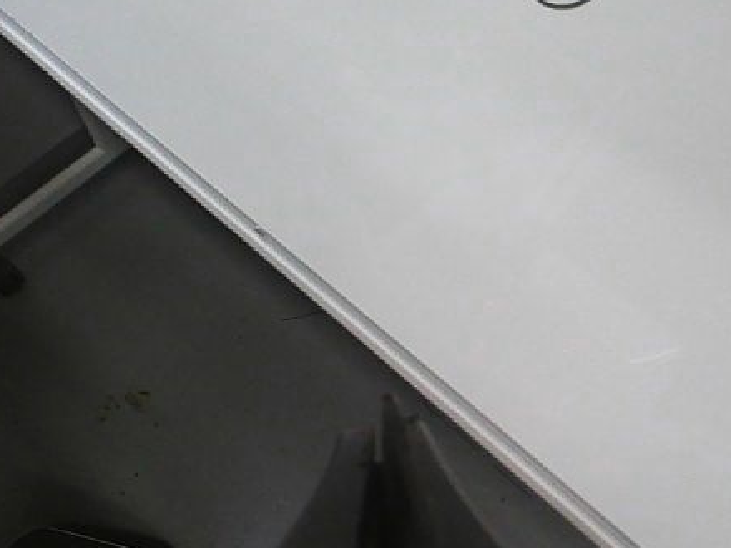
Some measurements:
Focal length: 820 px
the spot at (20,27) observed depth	61 centimeters
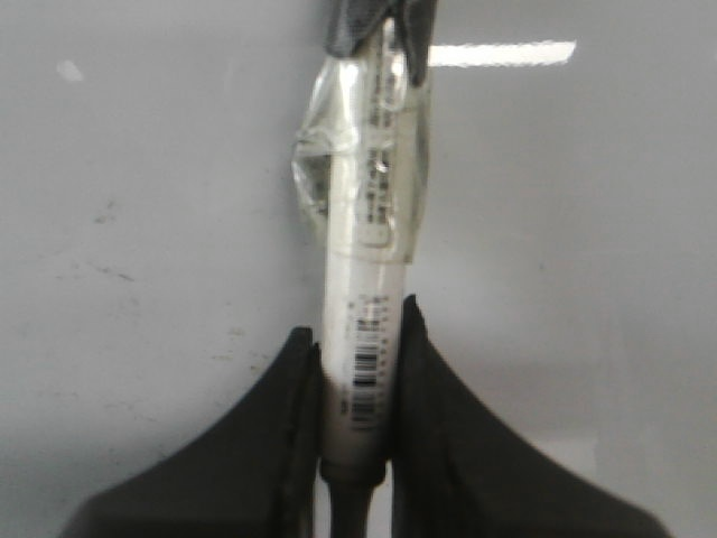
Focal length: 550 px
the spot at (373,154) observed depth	10 centimeters
